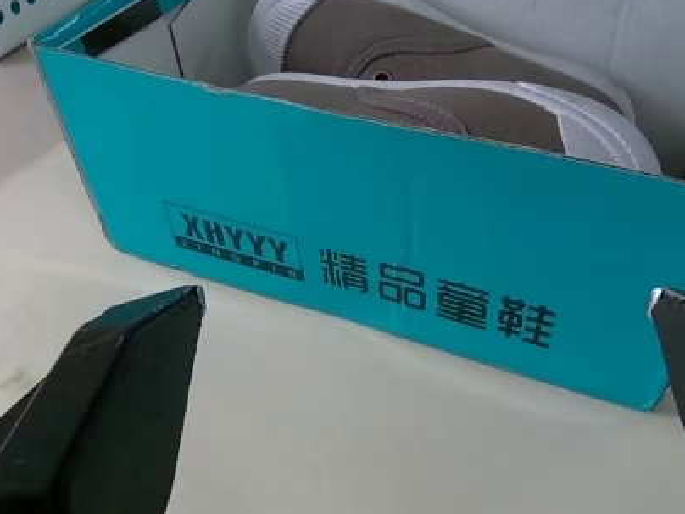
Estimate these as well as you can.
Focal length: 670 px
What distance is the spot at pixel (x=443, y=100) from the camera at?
20.4 cm
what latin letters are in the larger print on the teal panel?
XHYYY
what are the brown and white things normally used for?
They're shoes, worn on the feet to protect them when walking.
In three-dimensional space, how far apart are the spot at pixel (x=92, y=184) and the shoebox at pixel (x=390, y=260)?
10.6 cm
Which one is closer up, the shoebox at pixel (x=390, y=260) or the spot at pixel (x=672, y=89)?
the shoebox at pixel (x=390, y=260)
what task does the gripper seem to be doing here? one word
Grasping
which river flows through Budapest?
The Danube flows through Budapest.
